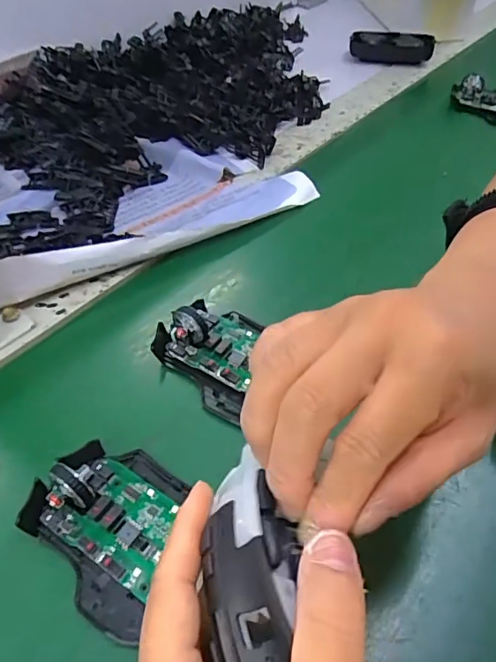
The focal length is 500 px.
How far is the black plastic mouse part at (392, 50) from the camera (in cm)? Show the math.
Endpoints: (349, 45), (434, 50)
True size: about 11.4 cm
Size in the image = sqrt((434 - 349)^2 + (50 - 45)^2) = 85 px
Depth = focal length * true size / size in the image = 500 * 11.4 / 85 = 67.1 cm
